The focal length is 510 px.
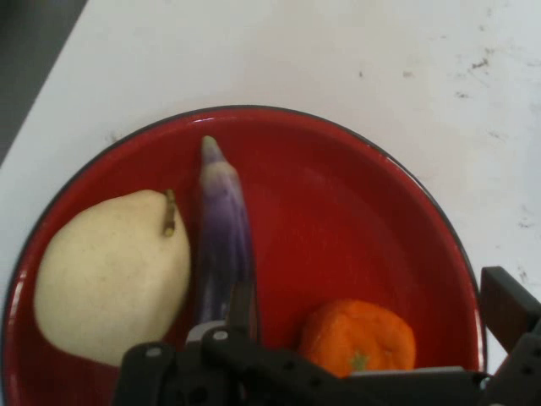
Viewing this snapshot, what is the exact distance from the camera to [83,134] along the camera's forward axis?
32.3cm

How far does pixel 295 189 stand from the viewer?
1.003 ft

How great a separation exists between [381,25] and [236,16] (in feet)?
0.318

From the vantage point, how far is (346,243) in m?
0.298

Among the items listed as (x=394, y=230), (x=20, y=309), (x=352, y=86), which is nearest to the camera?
(x=20, y=309)

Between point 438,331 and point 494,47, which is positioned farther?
point 494,47

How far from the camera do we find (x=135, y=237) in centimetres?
24.5

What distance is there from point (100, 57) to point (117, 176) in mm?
96

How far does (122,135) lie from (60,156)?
39 millimetres

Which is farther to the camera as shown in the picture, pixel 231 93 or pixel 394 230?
pixel 231 93

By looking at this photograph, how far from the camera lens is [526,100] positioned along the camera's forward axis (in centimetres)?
32.4

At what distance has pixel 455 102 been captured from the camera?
0.325 meters

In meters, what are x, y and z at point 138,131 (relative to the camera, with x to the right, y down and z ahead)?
(-0.074, -0.040, 0.286)

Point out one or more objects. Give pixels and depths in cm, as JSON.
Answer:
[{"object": "pale yellow pear", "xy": [110, 276], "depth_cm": 23.6}, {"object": "long purple eggplant", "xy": [221, 238], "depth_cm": 26.7}, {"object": "small orange mandarin", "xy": [360, 335], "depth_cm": 23.9}]

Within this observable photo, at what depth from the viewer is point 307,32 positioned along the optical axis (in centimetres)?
34.0

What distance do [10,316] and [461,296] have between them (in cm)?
23.0

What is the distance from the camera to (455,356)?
0.260m

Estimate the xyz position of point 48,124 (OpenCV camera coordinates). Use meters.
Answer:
(-0.140, -0.049, 0.325)
